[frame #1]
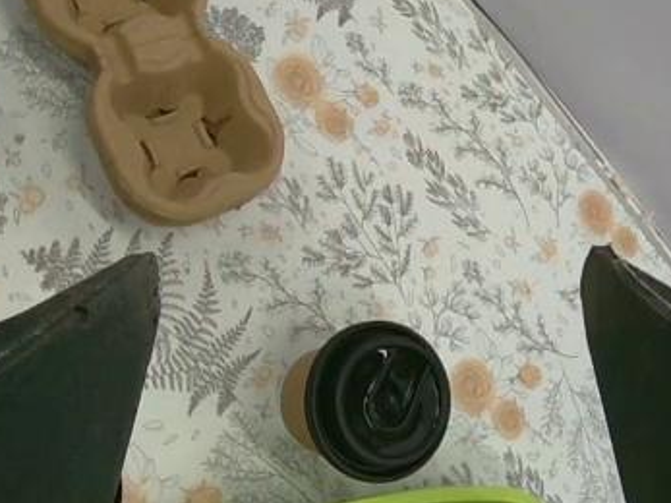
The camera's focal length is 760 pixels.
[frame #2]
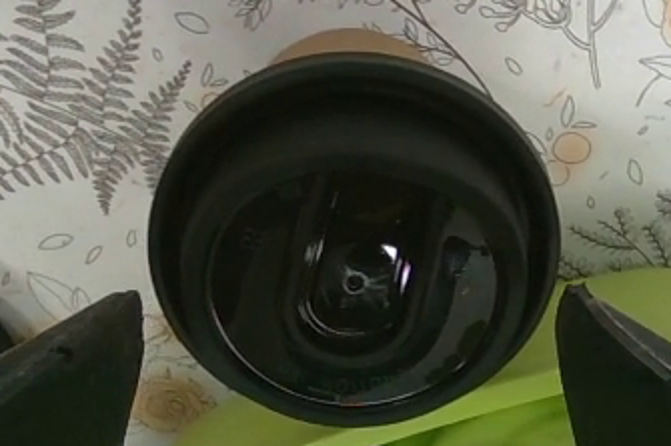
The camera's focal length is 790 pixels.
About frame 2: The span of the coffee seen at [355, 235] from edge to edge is 8 cm.
